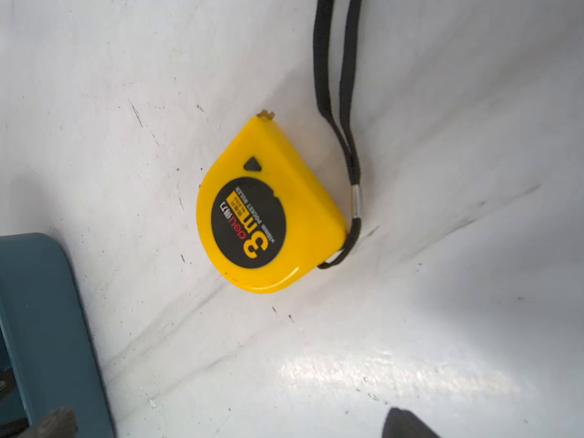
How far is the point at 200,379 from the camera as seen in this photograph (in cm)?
19.9

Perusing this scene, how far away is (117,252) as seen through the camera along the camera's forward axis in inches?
8.70

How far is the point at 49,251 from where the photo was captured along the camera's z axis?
24.9 cm

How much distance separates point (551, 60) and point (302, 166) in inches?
2.85

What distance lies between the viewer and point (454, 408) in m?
0.13

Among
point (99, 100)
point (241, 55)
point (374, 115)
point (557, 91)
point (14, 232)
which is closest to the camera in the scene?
point (557, 91)

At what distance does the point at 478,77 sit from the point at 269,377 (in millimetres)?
148

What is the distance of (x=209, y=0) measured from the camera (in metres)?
0.15

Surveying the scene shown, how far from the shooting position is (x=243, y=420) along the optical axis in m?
0.18

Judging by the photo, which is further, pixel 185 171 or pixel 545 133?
pixel 185 171

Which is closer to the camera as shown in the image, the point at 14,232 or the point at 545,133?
the point at 545,133

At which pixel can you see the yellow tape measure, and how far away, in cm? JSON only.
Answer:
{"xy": [260, 214], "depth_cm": 12.7}

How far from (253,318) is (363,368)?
57 mm

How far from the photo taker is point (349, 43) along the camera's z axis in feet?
0.42

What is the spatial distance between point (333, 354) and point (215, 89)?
0.425 ft

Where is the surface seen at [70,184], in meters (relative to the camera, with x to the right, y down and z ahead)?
(-0.182, -0.027, 0.238)

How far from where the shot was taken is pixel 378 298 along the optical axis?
0.452 feet

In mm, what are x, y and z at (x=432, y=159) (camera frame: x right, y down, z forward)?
(45, -18, 122)
